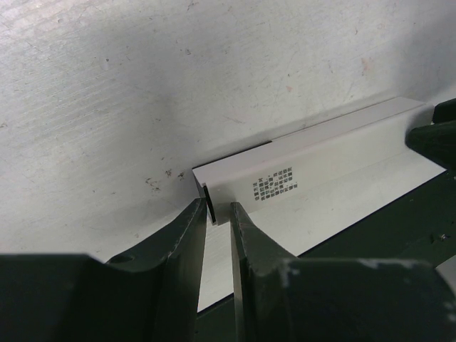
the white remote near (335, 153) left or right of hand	Right
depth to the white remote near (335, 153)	15.6 centimeters
